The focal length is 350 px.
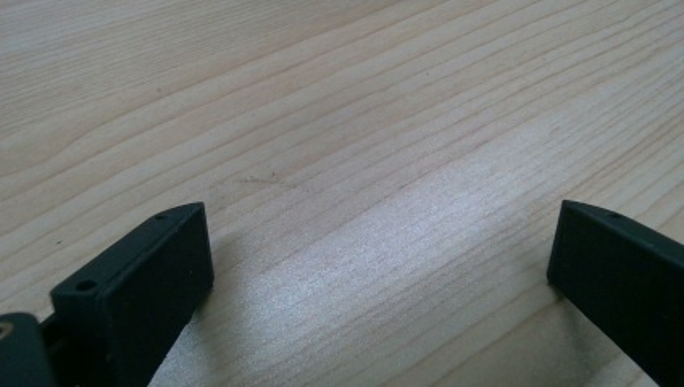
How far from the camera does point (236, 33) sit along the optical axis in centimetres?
17.7

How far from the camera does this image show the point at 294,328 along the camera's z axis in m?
0.114

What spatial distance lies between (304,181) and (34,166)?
0.112 m

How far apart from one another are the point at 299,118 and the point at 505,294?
10.5 centimetres

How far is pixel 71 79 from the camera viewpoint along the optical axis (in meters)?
0.164

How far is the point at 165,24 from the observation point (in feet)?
0.592

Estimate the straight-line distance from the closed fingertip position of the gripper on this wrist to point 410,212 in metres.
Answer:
0.025

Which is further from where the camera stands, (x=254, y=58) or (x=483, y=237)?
(x=254, y=58)

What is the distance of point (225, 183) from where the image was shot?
13.8 centimetres

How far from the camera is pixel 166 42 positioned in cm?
17.5

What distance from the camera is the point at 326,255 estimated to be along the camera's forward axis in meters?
0.125

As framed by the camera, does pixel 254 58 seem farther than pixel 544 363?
Yes

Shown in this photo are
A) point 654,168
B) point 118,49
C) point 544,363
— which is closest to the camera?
point 544,363

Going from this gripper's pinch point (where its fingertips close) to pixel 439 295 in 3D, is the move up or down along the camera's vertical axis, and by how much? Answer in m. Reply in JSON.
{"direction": "down", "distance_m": 0.027}

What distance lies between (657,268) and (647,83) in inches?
5.51

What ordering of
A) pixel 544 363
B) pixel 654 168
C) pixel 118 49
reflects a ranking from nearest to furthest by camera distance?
pixel 544 363 < pixel 654 168 < pixel 118 49

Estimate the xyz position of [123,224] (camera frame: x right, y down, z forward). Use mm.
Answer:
(-82, 12, 130)

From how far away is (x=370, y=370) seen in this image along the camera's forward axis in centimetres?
10.8

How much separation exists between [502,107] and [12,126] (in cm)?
21.6

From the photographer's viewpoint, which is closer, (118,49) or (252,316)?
(252,316)

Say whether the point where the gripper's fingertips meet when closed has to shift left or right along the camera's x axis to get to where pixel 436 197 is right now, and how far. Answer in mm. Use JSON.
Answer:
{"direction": "right", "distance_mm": 27}

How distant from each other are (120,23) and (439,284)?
0.663 ft

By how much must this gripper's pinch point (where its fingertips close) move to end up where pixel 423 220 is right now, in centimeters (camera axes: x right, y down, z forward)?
(2.1, 0.2, 1.7)

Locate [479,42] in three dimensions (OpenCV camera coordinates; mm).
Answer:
(68, -75, 173)

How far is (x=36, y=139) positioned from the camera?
14.9 cm

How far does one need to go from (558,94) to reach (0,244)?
0.234 meters

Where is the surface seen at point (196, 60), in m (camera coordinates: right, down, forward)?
(-0.071, -0.065, 0.169)
